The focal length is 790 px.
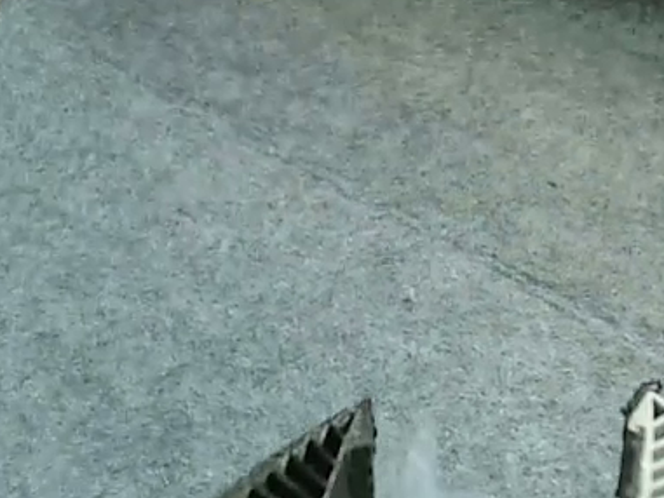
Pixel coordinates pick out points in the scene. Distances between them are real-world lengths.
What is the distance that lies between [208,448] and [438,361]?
9.5cm

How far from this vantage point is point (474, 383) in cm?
29.8

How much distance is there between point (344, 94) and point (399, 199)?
7.0 centimetres

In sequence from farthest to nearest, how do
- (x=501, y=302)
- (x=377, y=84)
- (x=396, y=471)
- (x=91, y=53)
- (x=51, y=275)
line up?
(x=91, y=53), (x=377, y=84), (x=51, y=275), (x=501, y=302), (x=396, y=471)

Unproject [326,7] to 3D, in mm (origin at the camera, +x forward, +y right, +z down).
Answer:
(426, -2, -126)

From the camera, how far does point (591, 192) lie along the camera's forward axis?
0.337 meters

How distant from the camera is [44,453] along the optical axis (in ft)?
1.031

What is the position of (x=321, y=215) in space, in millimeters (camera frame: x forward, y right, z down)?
(355, -4, -15)

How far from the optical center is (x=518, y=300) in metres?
0.314

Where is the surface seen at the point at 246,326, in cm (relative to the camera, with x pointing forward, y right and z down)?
(33.0, -3.5, 3.2)

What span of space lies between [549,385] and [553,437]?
0.021 m

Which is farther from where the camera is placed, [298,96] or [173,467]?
[298,96]

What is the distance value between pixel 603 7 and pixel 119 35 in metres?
0.251

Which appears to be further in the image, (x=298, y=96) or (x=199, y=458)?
(x=298, y=96)

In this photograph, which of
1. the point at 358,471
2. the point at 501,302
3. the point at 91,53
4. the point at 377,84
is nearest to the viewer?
the point at 358,471

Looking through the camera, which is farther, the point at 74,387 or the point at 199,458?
the point at 74,387

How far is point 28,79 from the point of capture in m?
0.432

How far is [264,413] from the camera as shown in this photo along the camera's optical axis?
0.307 m

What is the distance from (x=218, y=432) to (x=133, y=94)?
190mm

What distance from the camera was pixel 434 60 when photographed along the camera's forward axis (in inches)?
15.52

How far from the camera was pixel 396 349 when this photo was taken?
1.025 feet

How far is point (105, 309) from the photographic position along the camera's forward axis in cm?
34.7

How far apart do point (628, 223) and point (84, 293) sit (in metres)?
0.235
